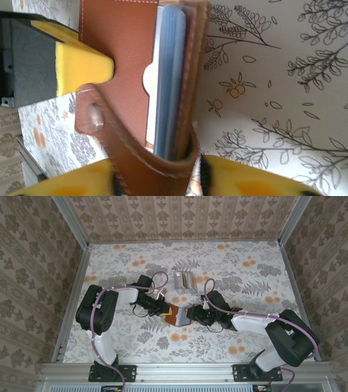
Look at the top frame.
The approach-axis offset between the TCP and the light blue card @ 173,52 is 32 millimeters.
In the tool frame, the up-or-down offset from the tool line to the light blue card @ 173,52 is 36 millimeters up.
